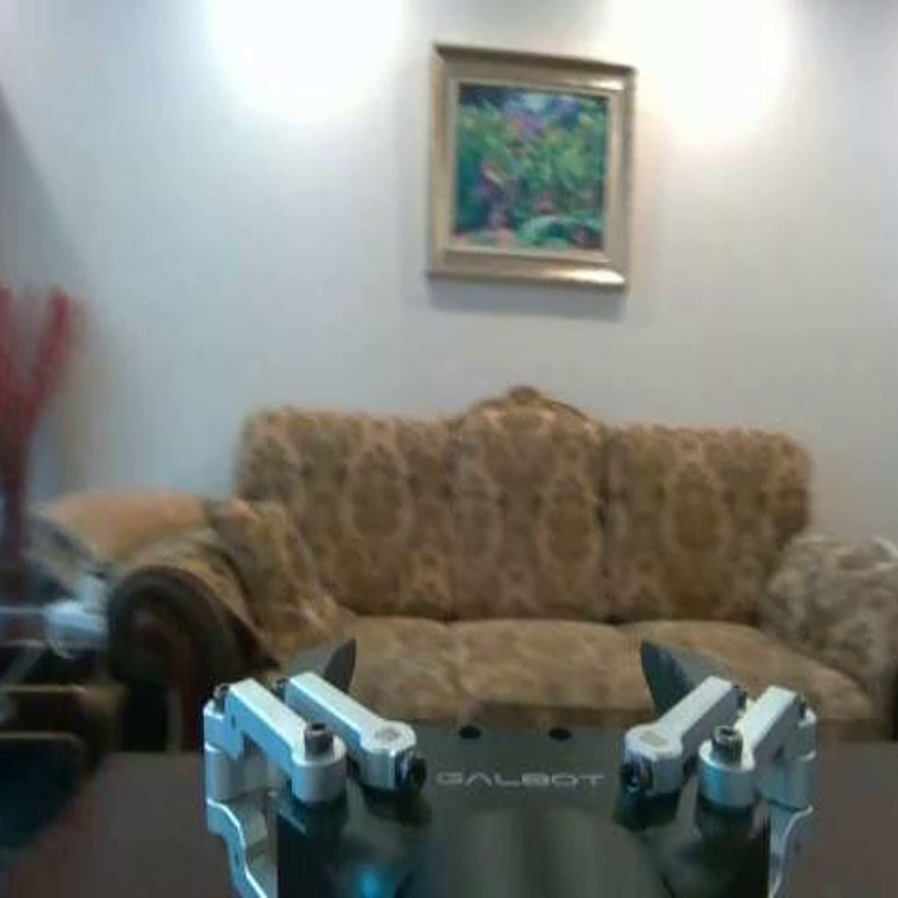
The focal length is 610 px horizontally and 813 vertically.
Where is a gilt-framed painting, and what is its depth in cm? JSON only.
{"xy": [532, 167], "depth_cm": 237.1}
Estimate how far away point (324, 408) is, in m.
2.343
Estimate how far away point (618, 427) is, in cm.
219.3
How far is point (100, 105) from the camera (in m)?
2.263
